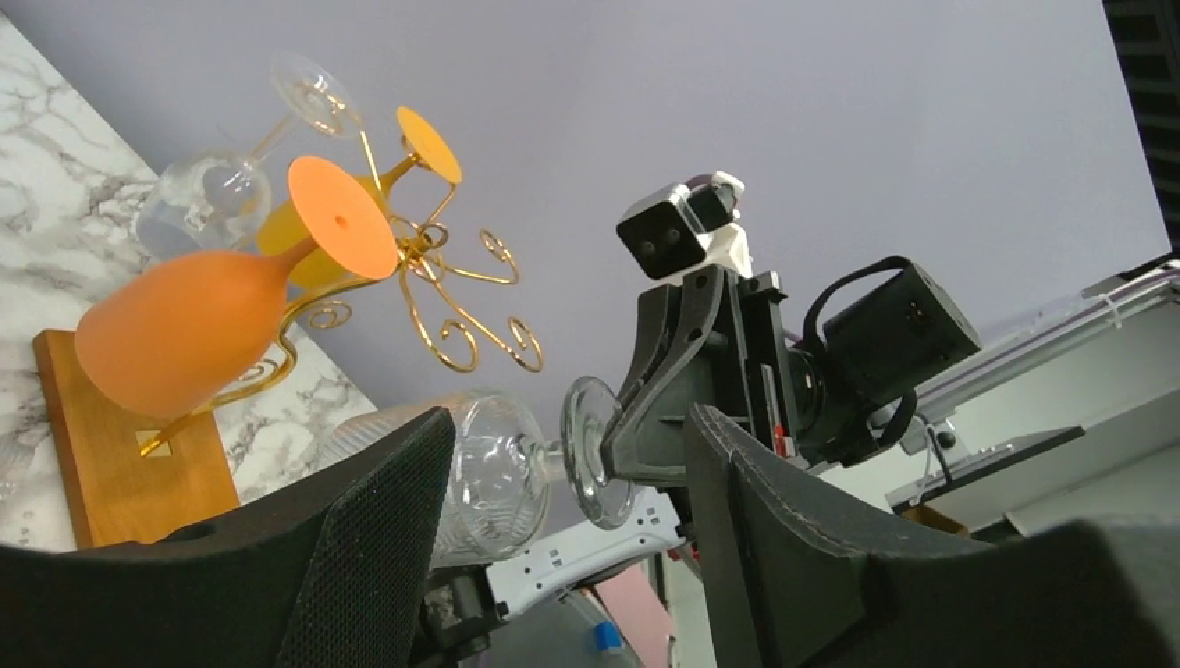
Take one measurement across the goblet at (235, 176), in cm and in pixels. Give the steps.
True size ≈ 18.6 cm
Edge pixels: (156, 257), (333, 78)
Apparent size = sqrt((333 - 156)^2 + (257 - 78)^2) = 252 px
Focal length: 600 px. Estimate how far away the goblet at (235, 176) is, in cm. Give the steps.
Distance from the camera = focal length * true size / apparent size = 600 * 18.6 / 252 = 44.3 cm
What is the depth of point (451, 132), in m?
0.710
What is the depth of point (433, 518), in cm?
12.9
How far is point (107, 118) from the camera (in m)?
0.713
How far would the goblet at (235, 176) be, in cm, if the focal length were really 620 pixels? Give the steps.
Distance from the camera = focal length * true size / apparent size = 620 * 18.6 / 252 = 45.8 cm
